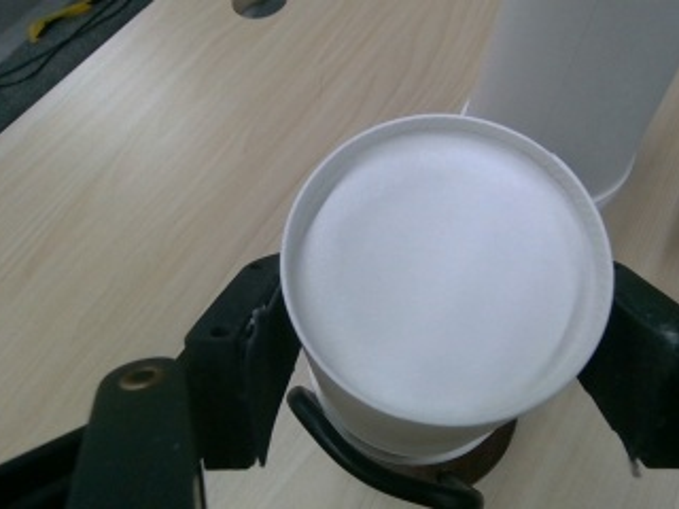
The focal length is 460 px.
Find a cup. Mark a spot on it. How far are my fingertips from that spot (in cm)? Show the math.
Where the fingertips would meet: at (425, 285), depth ≈ 11.4 cm
Cup: at (446, 278), depth ≈ 7.8 cm
Ahead = object depth − fingertip depth = 7.8 − 11.4 = -3.6 cm
Right of the fingertips ≈ 0.0 cm
Down from the fingertips ≈ -0.3 cm
Distance = √(ahead² + right² + down²) = √((-3.6)² + 0.0² + (-0.3)²) = 3.6 cm
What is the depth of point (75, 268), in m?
0.302
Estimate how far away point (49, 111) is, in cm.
35.8
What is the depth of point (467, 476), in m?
0.233
